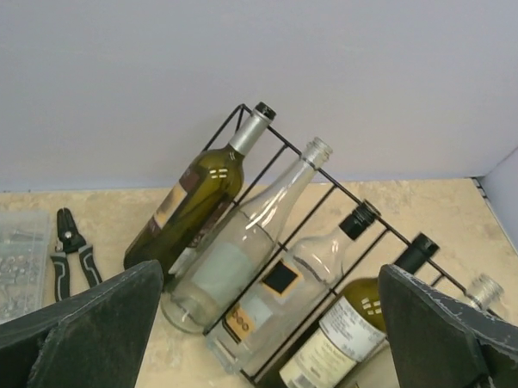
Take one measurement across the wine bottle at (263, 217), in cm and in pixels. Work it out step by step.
Actual size ≈ 32.4 cm
Endpoints: (172, 324), (326, 145)
Size in the image = √((326 − 172)² + (324 − 145)²) = 236 px
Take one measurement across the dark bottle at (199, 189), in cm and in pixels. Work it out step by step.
Actual size ≈ 7.2 cm
Endpoints: (182, 176), (227, 209)
Size in the image = √((227 − 182)² + (209 − 176)²) = 56 px
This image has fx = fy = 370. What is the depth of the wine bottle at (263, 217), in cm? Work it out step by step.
Distance = focal length × actual size / size in the image = 370 × 32.4 / 236 = 50.8 cm
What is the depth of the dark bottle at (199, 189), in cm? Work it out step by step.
Distance = focal length × actual size / size in the image = 370 × 7.2 / 56 = 47.6 cm
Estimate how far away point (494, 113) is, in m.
0.725
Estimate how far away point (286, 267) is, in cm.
44.9
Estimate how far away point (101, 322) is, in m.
0.099
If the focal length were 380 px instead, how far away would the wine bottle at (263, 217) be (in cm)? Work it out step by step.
Distance = focal length × actual size / size in the image = 380 × 32.4 / 236 = 52.2 cm
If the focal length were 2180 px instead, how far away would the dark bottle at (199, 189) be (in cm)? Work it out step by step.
Distance = focal length × actual size / size in the image = 2180 × 7.2 / 56 = 280.3 cm
